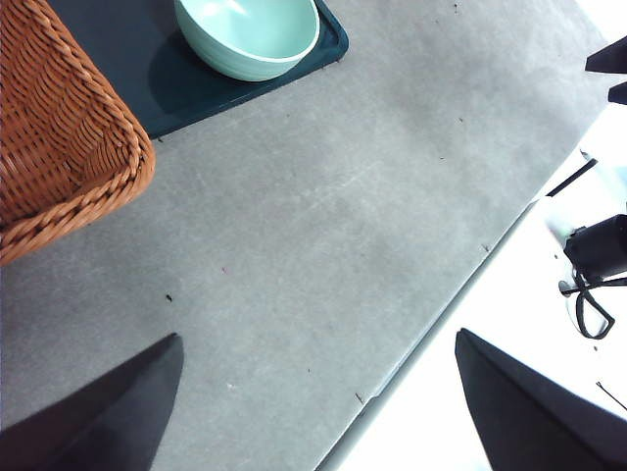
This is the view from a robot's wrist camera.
TCP lateral offset to the bowl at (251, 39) (cm; use signs: + is right): -6
the dark tray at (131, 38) horizontal side vs hand: left
fingertip move to the wicker basket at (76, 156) (cm; use signs: + is right and down and forward): -16, -2, 18
forward reach from the gripper tips to the dark tray (cm): 28
estimated depth of the bowl (cm): 41
